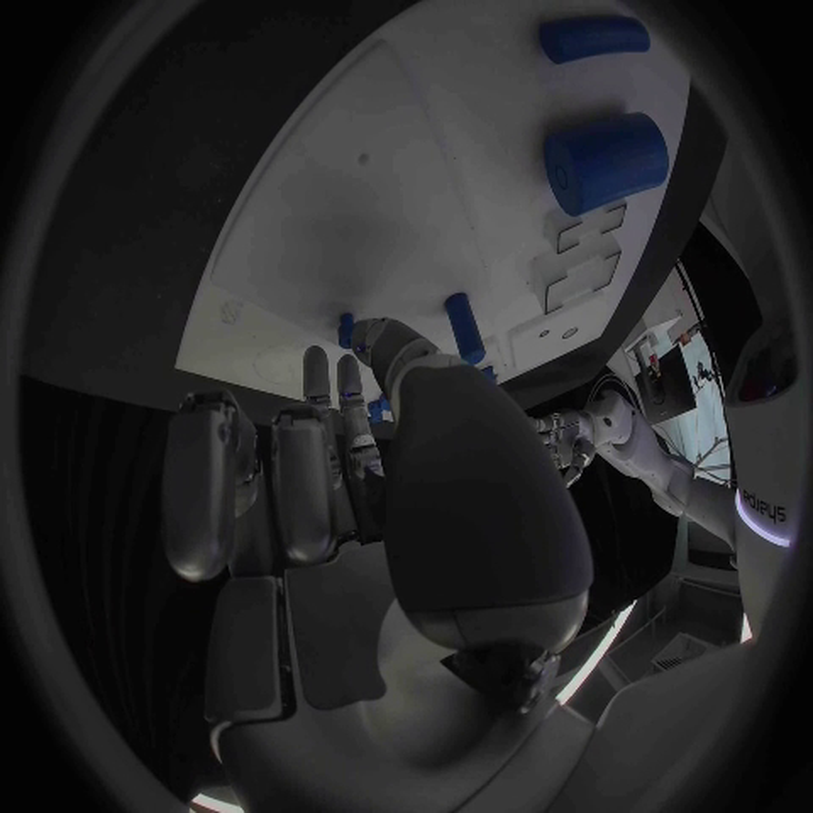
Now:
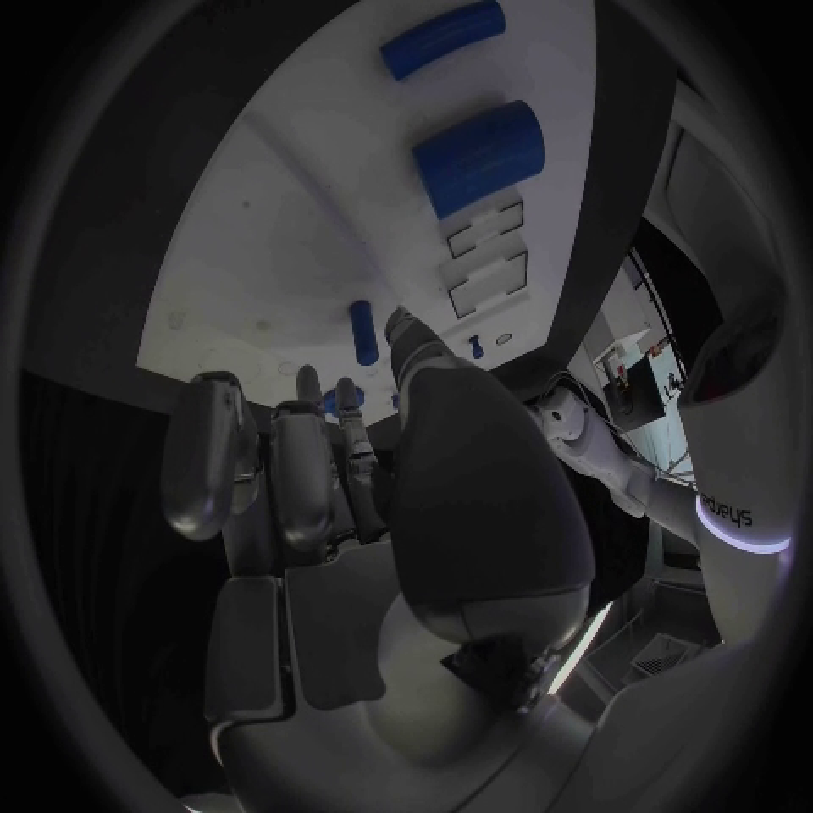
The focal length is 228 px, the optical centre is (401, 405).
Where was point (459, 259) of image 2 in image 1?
[562, 255]
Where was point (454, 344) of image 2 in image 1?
[522, 339]
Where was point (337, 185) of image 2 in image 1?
[462, 155]
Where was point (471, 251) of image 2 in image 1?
[574, 248]
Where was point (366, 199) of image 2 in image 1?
[488, 177]
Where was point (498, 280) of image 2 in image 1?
[586, 278]
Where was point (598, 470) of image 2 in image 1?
[643, 471]
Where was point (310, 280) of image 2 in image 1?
[414, 264]
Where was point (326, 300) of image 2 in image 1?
[423, 289]
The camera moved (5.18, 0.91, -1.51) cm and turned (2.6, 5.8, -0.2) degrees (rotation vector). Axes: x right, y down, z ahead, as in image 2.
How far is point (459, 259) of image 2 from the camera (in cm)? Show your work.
Same point in image 1: (562, 255)
Lens distortion: too large to triangulate
Depth by eye: about 14.3 cm
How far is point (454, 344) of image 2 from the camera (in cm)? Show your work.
Same point in image 1: (522, 339)
Lens distortion: too large to triangulate
Depth by eye: about 25.7 cm
